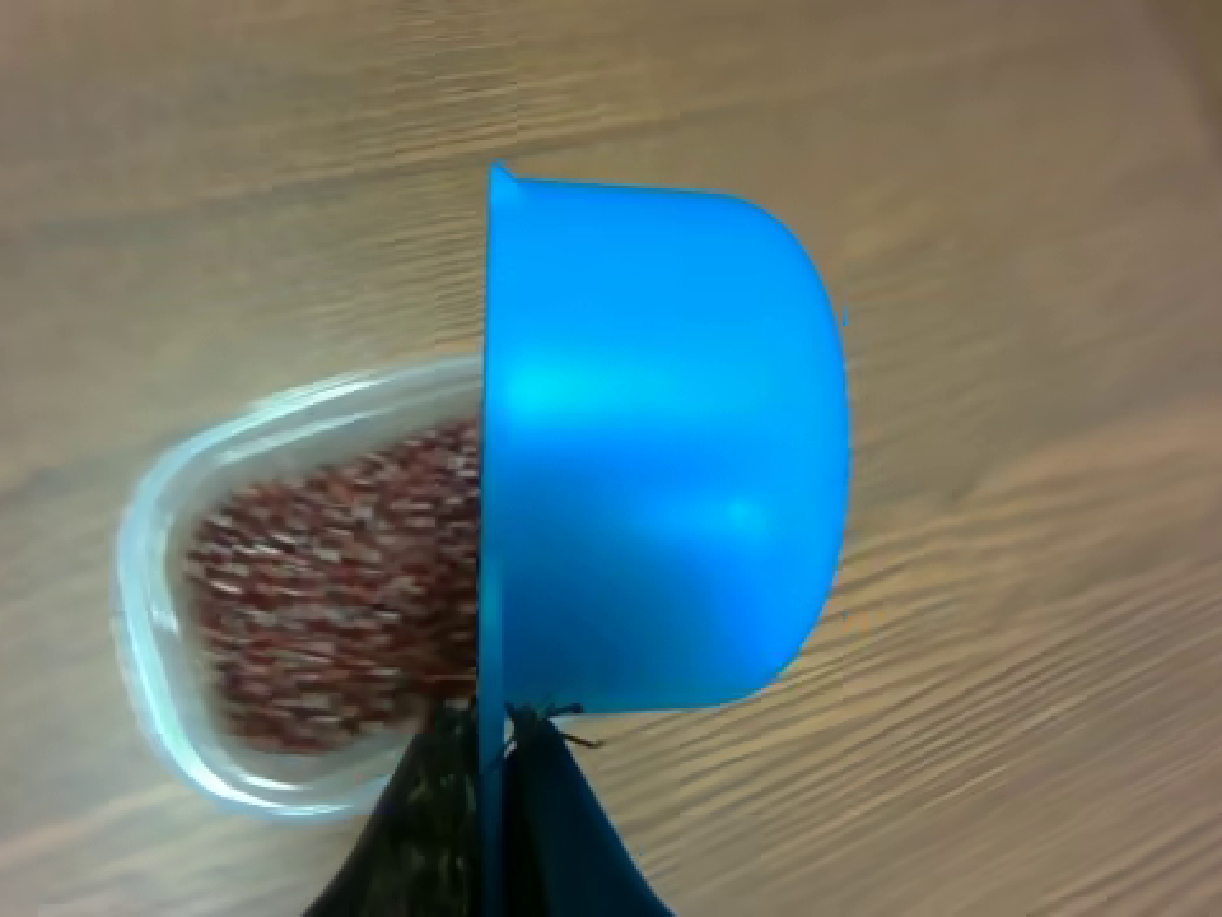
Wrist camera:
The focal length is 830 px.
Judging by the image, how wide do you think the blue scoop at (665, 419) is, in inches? About 1.8 inches
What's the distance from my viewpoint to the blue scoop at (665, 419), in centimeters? About 9.6 centimeters
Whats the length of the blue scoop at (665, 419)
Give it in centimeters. About 7.2 centimeters
